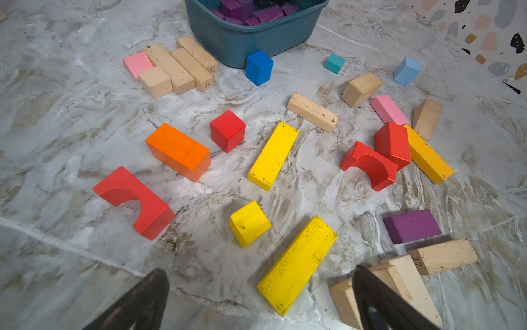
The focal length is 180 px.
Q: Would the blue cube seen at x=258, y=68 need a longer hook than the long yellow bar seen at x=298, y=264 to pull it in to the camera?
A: Yes.
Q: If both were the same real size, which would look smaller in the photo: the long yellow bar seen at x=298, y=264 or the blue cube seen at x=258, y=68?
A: The blue cube.
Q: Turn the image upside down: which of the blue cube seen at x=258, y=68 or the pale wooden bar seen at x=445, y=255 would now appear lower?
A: The blue cube.
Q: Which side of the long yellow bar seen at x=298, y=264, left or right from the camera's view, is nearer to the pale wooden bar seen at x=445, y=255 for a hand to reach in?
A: Right.
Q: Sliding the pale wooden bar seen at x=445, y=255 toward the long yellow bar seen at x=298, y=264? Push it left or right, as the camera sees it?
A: Left.
